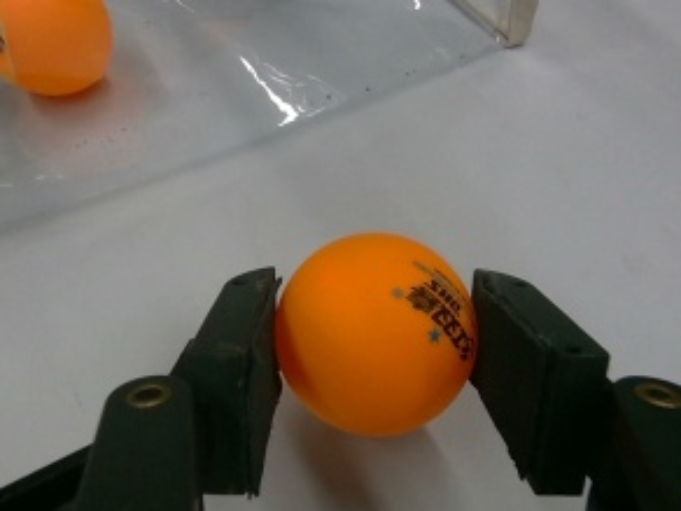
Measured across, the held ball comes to 3.4 centimetres.
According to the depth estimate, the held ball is 7.6 centimetres from the camera.
